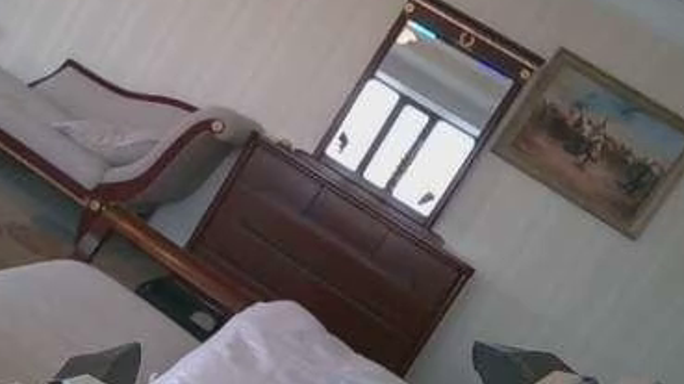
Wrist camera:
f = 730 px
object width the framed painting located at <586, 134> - 78.1 centimeters
